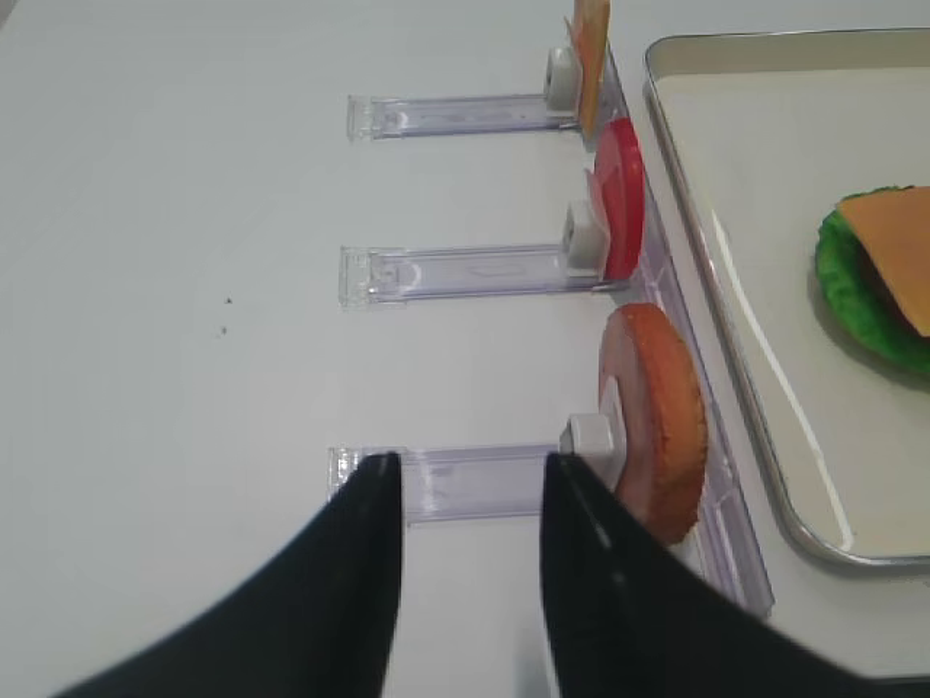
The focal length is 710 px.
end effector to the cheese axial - 0.25 m.
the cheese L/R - Right.
